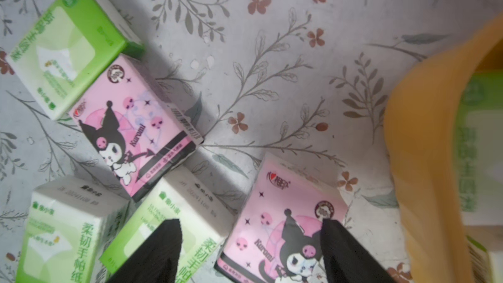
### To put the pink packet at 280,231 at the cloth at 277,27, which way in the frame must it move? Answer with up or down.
up

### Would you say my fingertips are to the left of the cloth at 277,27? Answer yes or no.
yes

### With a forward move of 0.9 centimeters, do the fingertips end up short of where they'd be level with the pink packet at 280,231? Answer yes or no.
yes

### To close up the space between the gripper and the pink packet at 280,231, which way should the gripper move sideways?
right

